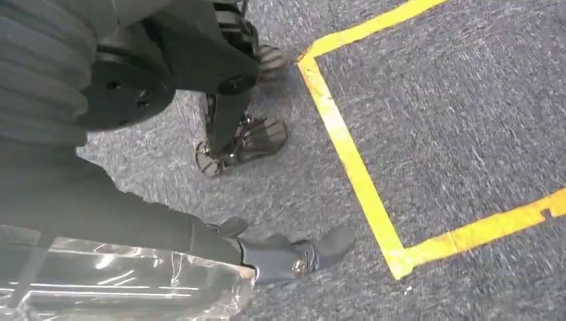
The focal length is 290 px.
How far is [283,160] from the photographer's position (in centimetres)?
67.0

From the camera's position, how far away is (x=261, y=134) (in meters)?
0.634

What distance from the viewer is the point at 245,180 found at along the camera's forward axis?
0.681m

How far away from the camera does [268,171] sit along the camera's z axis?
2.207 feet

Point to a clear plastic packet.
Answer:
(113, 281)

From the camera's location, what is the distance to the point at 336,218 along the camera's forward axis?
618 millimetres
